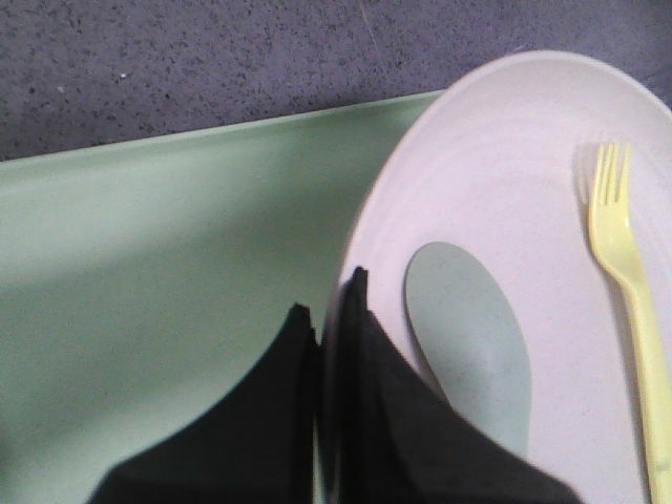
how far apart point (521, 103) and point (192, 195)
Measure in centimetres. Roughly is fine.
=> 15 centimetres
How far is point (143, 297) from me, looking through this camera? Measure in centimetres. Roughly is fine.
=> 22 centimetres
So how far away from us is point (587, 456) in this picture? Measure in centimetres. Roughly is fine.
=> 20 centimetres
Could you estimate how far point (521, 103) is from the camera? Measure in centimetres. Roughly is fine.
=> 19 centimetres
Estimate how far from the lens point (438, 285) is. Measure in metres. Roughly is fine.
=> 0.18 metres
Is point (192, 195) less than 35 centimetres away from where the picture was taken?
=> yes
